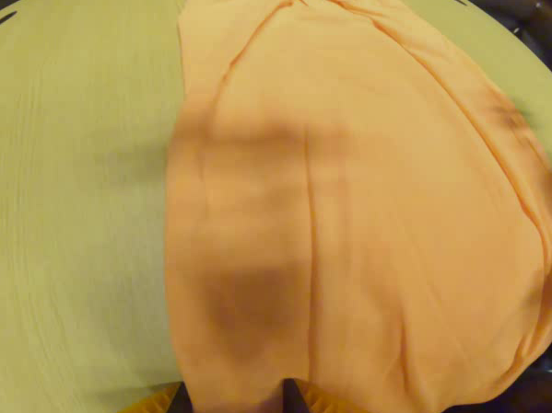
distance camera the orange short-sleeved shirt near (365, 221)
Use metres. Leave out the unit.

0.150

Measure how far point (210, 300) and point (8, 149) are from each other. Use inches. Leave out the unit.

6.6

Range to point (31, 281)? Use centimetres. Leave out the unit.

11.0

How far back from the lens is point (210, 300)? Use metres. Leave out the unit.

0.126

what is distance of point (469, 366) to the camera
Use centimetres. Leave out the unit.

14.4

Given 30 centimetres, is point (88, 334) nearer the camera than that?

yep

